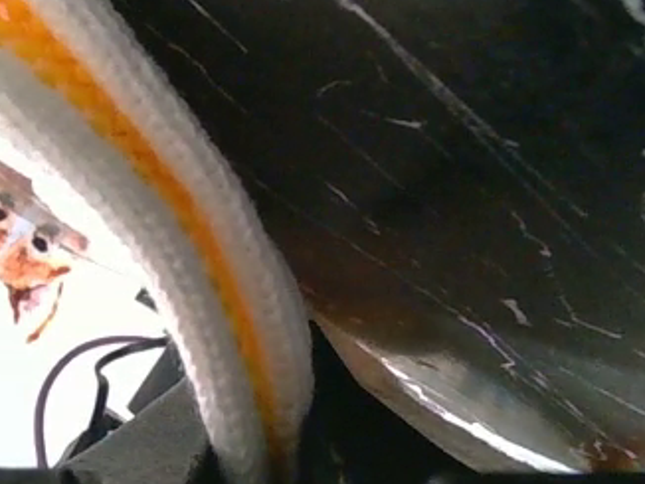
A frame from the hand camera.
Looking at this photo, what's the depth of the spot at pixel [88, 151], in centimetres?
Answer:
approx. 7.7 centimetres
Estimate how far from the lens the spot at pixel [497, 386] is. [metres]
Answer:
approx. 0.159 metres
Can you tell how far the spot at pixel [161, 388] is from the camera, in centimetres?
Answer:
approx. 44.6 centimetres
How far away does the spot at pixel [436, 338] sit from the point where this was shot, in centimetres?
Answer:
approx. 15.3 centimetres
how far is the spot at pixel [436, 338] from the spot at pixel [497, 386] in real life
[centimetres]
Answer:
approx. 1.8 centimetres
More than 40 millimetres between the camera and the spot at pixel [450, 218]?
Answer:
yes
